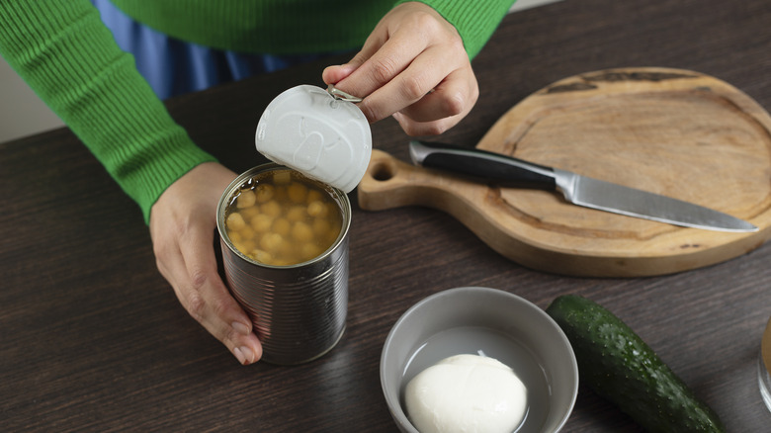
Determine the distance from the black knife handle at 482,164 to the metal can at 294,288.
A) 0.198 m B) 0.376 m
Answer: A
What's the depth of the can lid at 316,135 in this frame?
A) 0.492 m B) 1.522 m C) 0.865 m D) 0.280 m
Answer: A
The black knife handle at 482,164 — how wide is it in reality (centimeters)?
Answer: 1.9 cm
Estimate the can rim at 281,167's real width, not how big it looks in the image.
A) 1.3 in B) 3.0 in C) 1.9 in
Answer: B
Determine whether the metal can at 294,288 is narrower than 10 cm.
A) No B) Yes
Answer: B
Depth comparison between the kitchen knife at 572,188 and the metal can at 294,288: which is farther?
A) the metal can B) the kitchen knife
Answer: B
